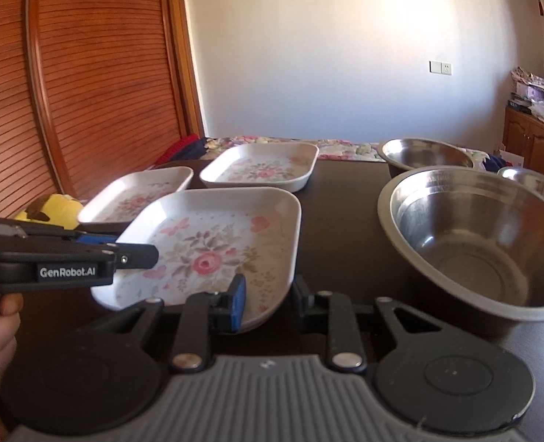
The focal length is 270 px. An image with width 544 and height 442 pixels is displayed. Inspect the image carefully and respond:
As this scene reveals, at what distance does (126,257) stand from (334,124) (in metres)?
1.987

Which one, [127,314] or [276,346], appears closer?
[127,314]

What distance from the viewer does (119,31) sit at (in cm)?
72.1

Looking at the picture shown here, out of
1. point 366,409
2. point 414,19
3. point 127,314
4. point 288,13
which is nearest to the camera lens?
point 366,409

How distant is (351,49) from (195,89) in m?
1.292

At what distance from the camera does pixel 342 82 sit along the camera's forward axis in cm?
172.4

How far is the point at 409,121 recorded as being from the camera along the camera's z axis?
1.706 meters

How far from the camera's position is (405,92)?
1610 millimetres

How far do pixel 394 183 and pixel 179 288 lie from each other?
16.7 centimetres

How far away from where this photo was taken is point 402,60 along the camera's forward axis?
1.493m

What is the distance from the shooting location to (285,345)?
0.146 metres

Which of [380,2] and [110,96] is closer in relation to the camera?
[110,96]

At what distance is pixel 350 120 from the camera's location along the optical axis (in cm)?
185.4

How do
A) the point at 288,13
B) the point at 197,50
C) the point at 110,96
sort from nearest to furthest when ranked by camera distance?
the point at 110,96, the point at 288,13, the point at 197,50

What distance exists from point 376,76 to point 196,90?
1.436m

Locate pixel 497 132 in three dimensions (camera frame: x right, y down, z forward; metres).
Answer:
(1.710, -0.661, 1.450)

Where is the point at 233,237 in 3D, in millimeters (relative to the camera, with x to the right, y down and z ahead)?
(-27, 12, 191)

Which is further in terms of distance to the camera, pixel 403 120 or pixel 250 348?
pixel 403 120

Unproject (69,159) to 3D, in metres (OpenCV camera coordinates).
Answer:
(-0.640, -0.193, 0.672)

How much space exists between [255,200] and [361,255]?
9.7cm

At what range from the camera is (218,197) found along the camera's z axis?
216 millimetres

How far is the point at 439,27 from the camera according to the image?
1.250m

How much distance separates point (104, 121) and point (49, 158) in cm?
25.3
